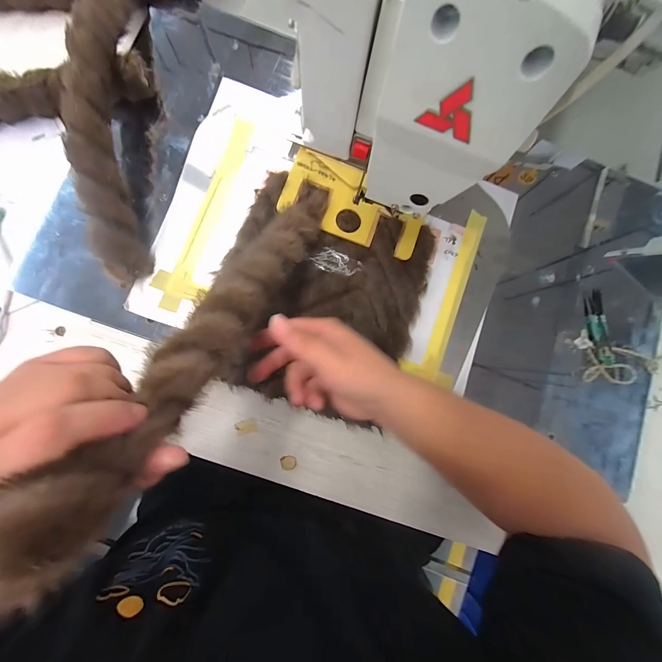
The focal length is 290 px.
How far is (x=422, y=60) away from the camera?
0.156 metres

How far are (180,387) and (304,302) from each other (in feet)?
0.622

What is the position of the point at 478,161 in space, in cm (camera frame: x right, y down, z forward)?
(10.4, -11.9, 20.0)

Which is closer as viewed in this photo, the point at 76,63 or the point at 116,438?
the point at 116,438

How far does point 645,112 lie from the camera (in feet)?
1.617

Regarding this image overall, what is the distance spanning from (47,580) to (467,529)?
392mm

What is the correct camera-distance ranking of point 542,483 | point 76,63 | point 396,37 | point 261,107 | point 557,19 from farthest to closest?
point 261,107, point 76,63, point 542,483, point 396,37, point 557,19

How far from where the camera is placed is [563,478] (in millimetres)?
268

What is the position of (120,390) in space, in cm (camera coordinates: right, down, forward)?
(-13.1, 3.7, 17.7)

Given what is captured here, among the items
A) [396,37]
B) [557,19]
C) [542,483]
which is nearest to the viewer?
[557,19]

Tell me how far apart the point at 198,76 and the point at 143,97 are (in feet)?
0.257

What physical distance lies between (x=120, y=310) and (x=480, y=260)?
18.13 inches

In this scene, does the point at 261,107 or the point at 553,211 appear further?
the point at 553,211

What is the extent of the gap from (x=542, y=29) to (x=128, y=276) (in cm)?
39.2

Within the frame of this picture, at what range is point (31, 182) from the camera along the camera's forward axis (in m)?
0.375

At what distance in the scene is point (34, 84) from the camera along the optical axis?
0.339 meters

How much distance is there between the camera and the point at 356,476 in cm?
36.3

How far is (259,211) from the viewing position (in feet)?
1.171

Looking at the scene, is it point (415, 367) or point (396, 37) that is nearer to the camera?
point (396, 37)

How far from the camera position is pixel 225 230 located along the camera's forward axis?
0.355 m

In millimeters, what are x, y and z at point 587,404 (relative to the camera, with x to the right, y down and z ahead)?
(342, 98, 379)

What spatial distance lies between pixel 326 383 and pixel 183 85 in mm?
443

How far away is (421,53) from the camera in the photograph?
0.504 feet
